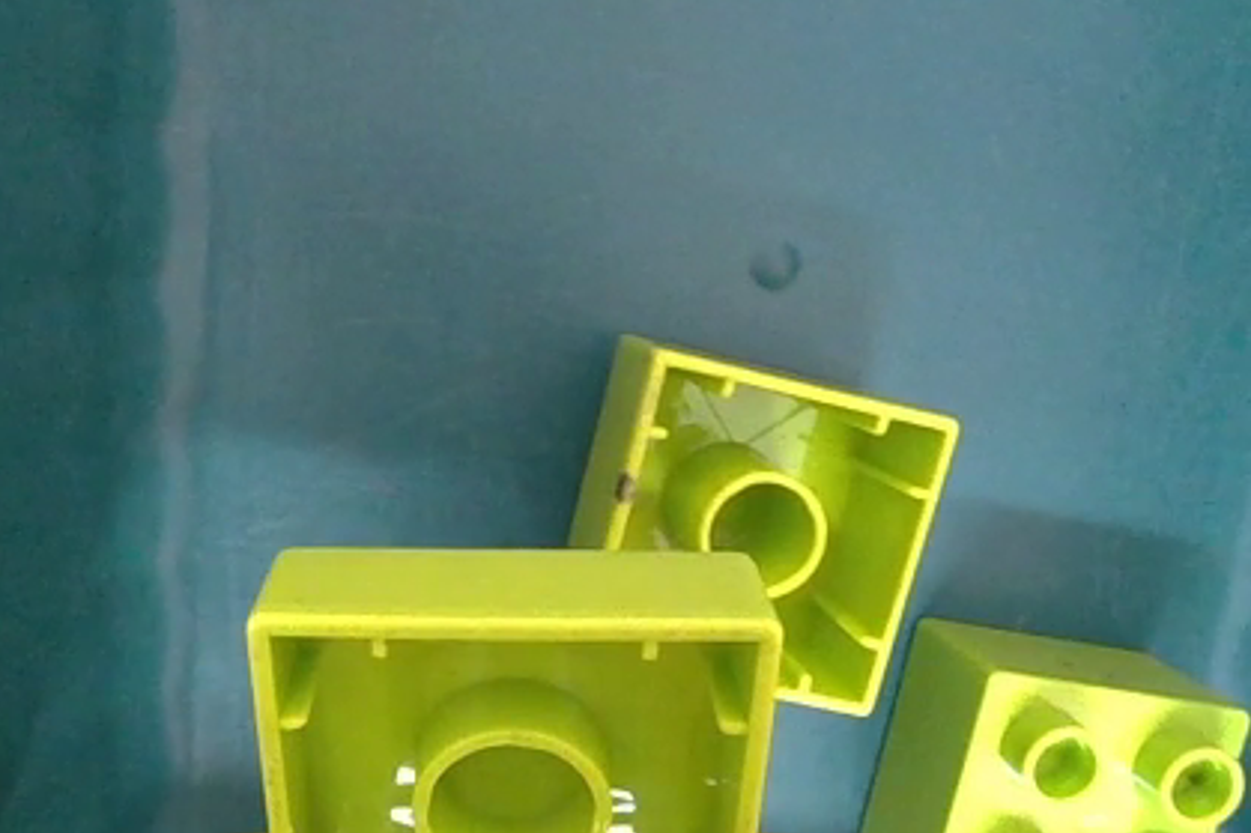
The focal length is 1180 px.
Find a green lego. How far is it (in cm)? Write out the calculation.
Location: (804, 476)
Opposite edges: (582, 485), (912, 569)
Span in pixels = √((912 - 582)² + (569 - 485)²) = 341 px
Physical span ≈ 3.5 cm
Depth = focal length · physical span / span in pixels = 1180 · 3.5 / 341 = 12.1 cm
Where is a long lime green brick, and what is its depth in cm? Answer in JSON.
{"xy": [515, 744], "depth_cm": 7.5}
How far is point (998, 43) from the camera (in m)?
0.13
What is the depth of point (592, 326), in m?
0.13
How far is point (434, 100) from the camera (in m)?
0.13
